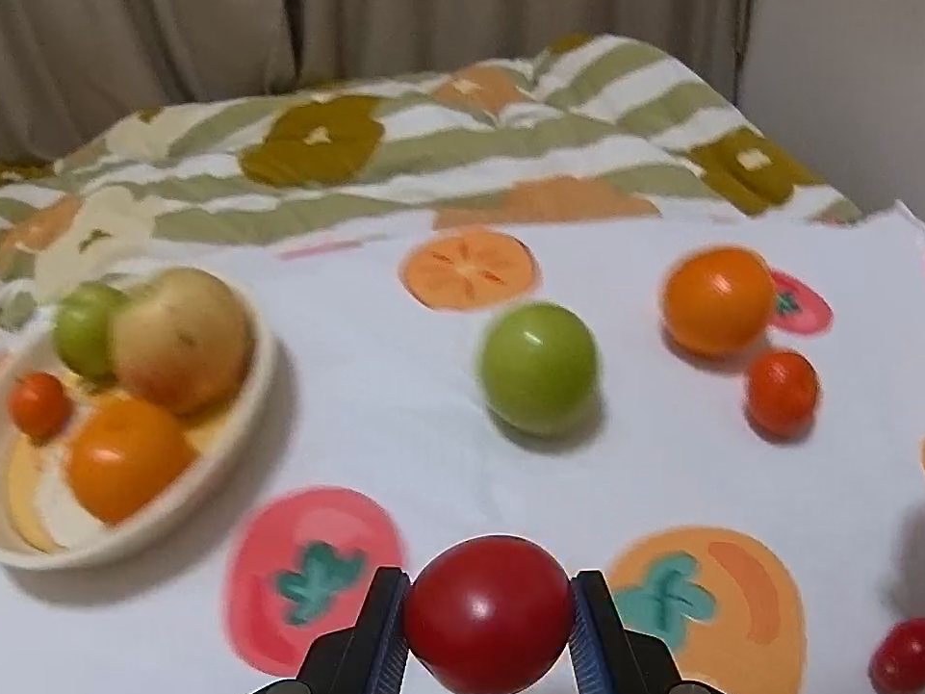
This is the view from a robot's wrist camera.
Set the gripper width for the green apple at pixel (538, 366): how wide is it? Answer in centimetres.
5.1 centimetres

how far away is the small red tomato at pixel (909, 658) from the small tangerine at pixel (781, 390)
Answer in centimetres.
13.0 centimetres

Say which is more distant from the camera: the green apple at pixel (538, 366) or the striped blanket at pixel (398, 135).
the striped blanket

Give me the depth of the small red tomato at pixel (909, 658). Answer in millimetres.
165 millimetres

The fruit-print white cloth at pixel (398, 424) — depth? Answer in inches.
10.7 inches

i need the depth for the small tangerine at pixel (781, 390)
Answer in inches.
9.6 inches

